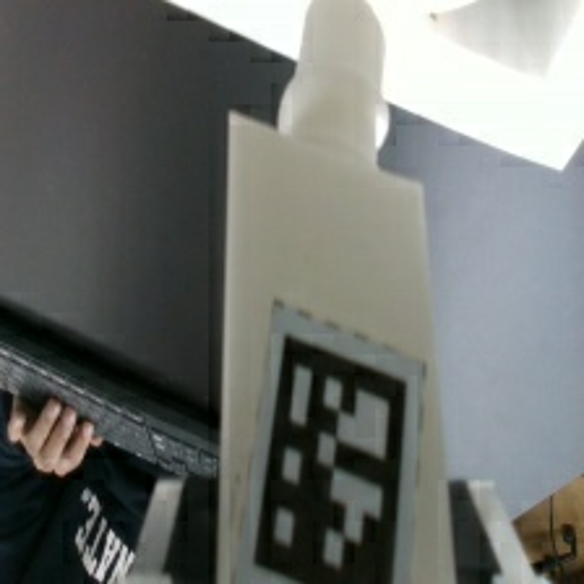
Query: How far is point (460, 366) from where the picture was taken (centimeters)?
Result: 29.4 centimeters
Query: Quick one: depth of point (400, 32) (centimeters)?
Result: 14.0 centimeters
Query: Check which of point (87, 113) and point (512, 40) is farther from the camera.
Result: point (87, 113)
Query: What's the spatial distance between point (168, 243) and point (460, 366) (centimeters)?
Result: 21.7 centimeters
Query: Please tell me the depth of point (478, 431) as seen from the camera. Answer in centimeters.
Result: 33.5 centimeters
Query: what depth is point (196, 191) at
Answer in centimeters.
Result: 26.5 centimeters
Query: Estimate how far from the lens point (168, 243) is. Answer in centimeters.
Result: 30.5 centimeters
